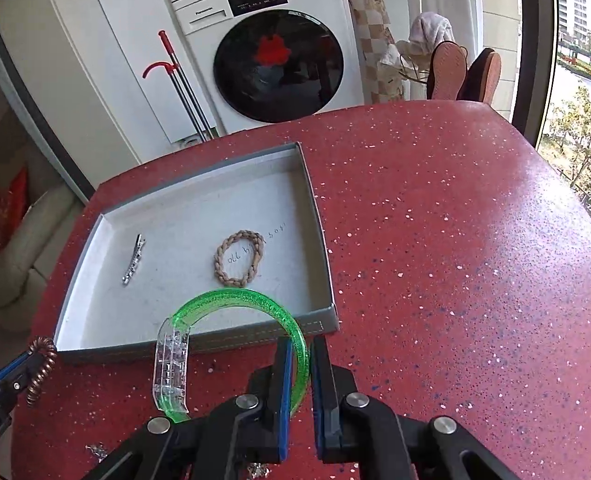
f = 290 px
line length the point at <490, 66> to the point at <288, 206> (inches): 29.2
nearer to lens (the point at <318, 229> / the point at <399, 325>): point at <399, 325>
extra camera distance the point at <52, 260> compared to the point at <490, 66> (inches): 10.2
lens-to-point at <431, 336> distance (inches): 6.9
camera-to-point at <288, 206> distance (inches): 11.4
